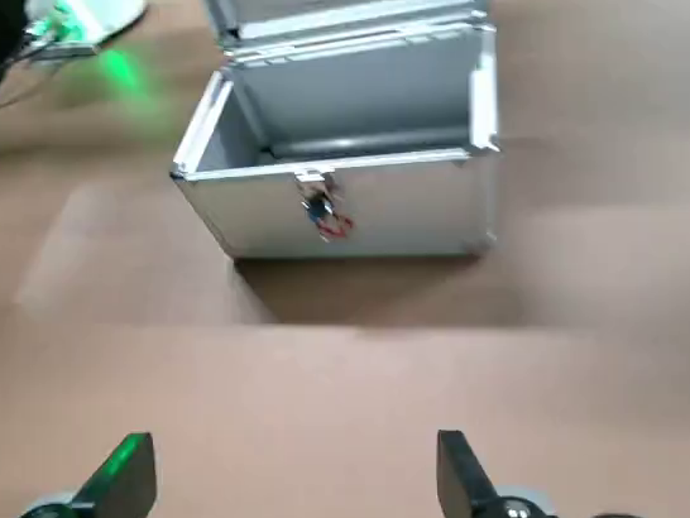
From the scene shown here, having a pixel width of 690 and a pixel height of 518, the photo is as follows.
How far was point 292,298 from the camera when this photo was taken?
17.33 inches

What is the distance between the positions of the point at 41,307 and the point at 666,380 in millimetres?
569

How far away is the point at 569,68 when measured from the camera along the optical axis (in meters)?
0.53

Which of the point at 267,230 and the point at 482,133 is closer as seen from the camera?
the point at 482,133

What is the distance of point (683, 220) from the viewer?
397 mm

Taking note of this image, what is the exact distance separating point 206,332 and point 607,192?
373mm

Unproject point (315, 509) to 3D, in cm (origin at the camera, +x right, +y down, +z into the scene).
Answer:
(-2.1, 17.3, 33.2)

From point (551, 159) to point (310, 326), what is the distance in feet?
0.90

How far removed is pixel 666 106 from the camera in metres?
0.47

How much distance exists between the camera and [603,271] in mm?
387

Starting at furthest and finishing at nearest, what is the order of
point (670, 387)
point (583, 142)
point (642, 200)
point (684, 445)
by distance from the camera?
point (583, 142) > point (642, 200) > point (670, 387) > point (684, 445)

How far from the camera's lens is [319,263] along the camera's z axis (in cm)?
45.8

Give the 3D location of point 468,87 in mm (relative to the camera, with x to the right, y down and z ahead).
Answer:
(114, -160, 461)

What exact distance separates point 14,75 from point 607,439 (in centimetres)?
106.2

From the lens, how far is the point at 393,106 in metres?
0.49

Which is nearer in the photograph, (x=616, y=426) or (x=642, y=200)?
(x=616, y=426)

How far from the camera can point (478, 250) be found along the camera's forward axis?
415mm

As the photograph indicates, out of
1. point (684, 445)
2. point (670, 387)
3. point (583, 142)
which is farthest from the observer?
point (583, 142)

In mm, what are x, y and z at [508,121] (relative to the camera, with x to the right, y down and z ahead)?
(167, -140, 507)

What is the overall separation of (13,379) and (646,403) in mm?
539

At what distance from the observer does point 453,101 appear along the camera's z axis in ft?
1.56

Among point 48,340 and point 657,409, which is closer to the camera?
point 657,409

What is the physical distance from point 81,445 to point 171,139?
39.1cm
